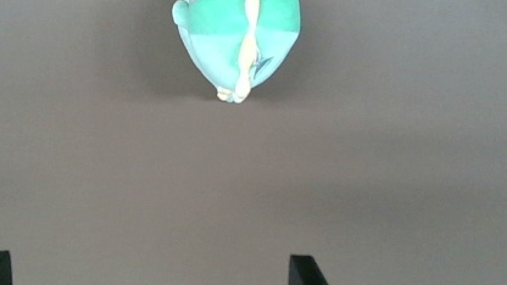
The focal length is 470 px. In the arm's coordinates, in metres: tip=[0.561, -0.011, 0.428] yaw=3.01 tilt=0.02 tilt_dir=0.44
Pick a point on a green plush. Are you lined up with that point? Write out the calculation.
Green plush: at (238, 20)
Going straight down, the gripper lands at: (179, 98)
Error right in the picture ≈ 0.055 m
Error up in the picture ≈ 0.091 m
Picture right, in the arm's axes = (cos(yaw), sin(yaw)) = (cos(3.01), sin(3.01)) = (-0.991, 0.131)
Picture up, in the arm's axes = (-sin(yaw), cos(yaw)) = (-0.131, -0.991)
Move = error right · picture right + error up · picture up = 0.055 · (-0.991, 0.131) + 0.091 · (-0.131, -0.991) = (-0.066, -0.083) m
Goal = tip + move = (0.561, -0.011) + (-0.066, -0.083) = (0.495, -0.094) m
Length of the move = √((-0.066)² + (-0.083)²) = 0.106 m
Lined up (within 0.02 m)? 0.106 ≥ 0.02, so no
